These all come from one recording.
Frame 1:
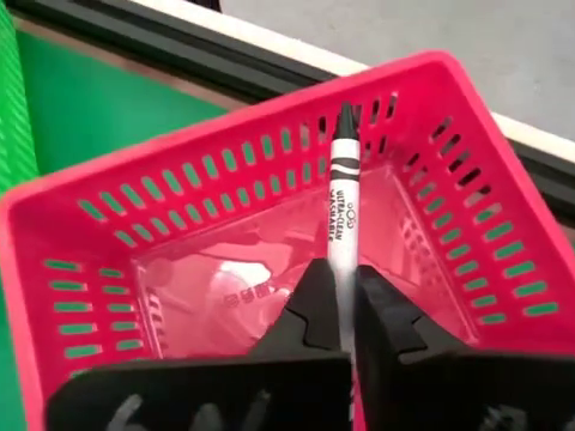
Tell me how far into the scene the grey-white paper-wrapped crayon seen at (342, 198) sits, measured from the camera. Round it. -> 0.11 m
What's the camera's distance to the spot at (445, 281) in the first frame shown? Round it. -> 0.16 m
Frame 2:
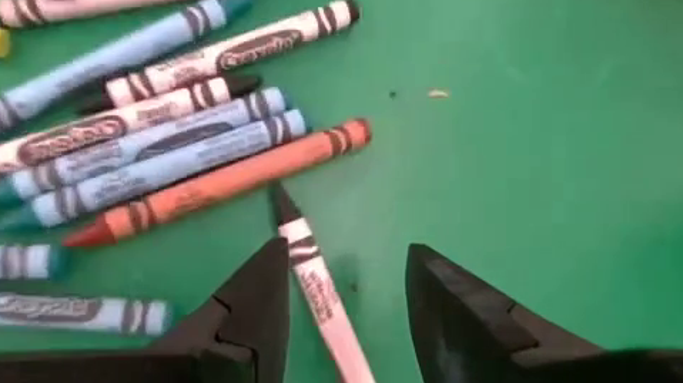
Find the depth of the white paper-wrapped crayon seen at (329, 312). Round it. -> 0.13 m
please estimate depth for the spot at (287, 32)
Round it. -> 0.15 m
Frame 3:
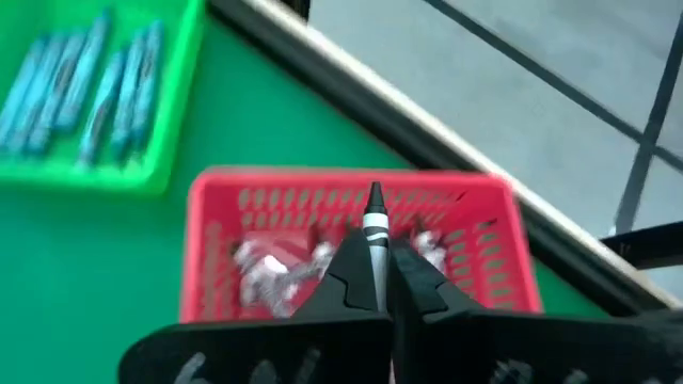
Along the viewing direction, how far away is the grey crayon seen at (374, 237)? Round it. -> 0.10 m
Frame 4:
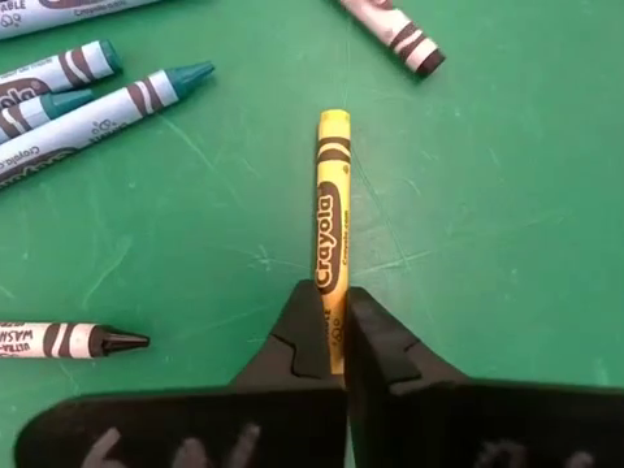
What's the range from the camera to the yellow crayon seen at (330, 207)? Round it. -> 0.10 m
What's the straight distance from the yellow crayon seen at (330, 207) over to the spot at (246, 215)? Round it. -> 0.02 m
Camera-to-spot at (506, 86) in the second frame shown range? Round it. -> 0.17 m
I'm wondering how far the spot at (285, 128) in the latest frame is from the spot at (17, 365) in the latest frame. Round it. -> 0.08 m
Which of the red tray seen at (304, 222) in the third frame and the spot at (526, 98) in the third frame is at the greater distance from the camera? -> the spot at (526, 98) in the third frame
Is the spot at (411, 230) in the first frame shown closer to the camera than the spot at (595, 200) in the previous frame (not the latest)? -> yes
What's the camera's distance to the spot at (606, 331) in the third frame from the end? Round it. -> 0.16 m
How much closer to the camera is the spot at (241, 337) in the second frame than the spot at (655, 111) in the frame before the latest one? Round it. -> 1.31 m
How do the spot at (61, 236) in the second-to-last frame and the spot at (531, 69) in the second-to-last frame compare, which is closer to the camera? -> the spot at (61, 236) in the second-to-last frame
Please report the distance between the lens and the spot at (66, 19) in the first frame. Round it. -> 0.20 m
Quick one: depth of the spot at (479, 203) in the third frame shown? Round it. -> 0.18 m
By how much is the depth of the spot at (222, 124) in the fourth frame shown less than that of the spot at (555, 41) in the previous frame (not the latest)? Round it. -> 1.33 m
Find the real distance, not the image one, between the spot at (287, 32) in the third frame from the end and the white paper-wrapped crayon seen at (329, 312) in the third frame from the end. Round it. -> 0.09 m
